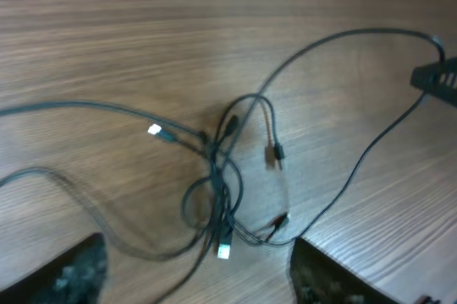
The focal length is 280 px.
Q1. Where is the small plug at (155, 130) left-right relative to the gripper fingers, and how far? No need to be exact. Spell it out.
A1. Left: four centimetres.

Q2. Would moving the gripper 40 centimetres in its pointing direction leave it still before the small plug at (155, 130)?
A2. No.

